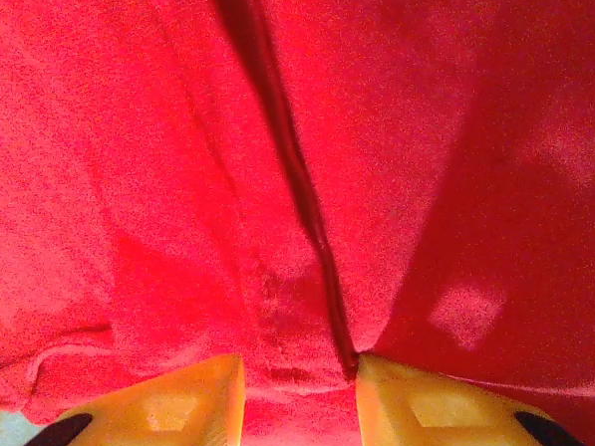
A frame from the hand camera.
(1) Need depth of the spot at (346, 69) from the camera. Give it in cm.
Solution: Looks like 6.9 cm.
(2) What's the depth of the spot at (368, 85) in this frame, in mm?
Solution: The camera is 69 mm from the spot at (368, 85).
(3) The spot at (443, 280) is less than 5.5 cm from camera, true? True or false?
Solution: false
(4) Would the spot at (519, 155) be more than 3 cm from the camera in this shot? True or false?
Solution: true
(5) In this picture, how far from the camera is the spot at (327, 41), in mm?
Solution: About 67 mm from the camera.
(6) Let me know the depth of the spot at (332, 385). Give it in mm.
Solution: Roughly 103 mm from the viewpoint.
